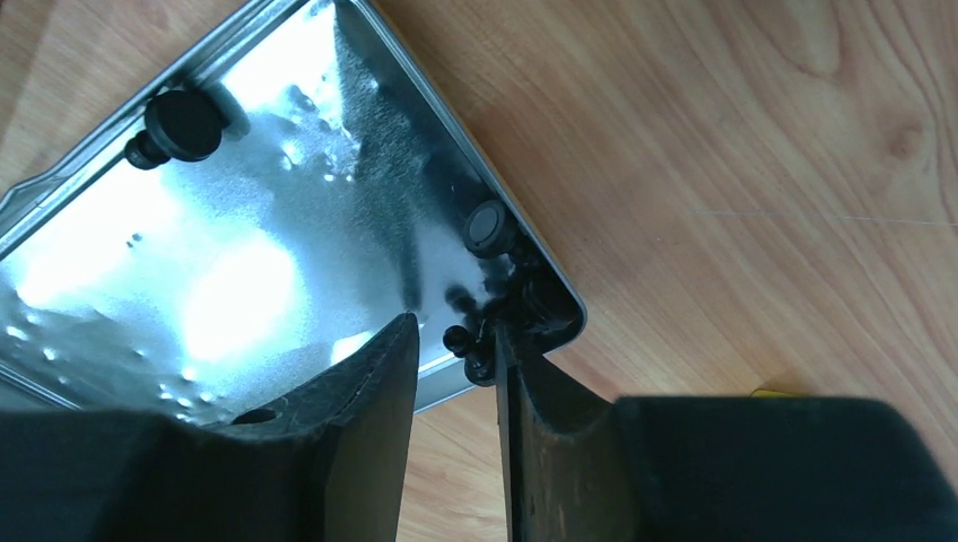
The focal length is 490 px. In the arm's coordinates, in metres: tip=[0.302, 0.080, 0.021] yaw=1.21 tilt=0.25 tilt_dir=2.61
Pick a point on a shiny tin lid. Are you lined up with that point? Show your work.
Shiny tin lid: at (226, 283)
Going straight down, the gripper lands at: (454, 310)
Gap right in the picture ≈ -0.070 m
Gap up in the picture ≈ 0.012 m
Picture right, in the arm's axes = (cos(yaw), sin(yaw)) = (cos(1.21), sin(1.21)) = (0.353, 0.936)
Picture up, in the arm's axes = (-sin(yaw), cos(yaw)) = (-0.936, 0.353)
Move = gap right × picture right + gap up × picture up = -0.070 × (0.353, 0.936) + 0.012 × (-0.936, 0.353) = (-0.036, -0.061) m
Target = tip + move = (0.302, 0.080) + (-0.036, -0.061) = (0.266, 0.019) m
Length of the move = √((-0.036)² + (-0.061)²) = 0.071 m
Lined up (within 0.02 m)? 0.071 ≥ 0.02, so no
